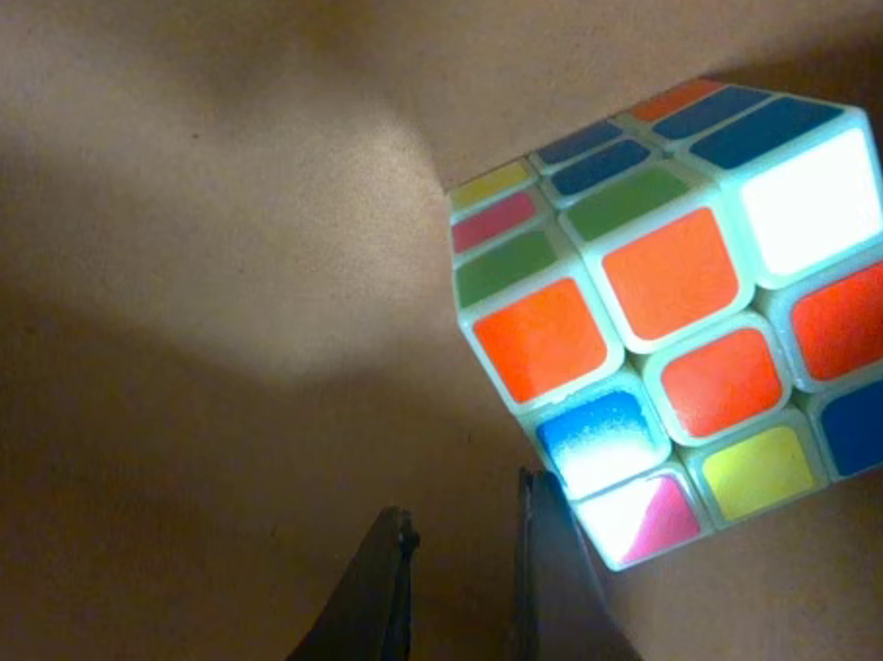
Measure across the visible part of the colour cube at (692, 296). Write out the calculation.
Actual span ~ 7.5 cm
Endpoints: (620, 115), (777, 506)
Span in the image = sqrt((777 - 620)**2 + (506 - 115)**2) = 421 px
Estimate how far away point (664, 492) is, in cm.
10.3
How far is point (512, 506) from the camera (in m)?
0.174
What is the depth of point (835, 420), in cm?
9.6
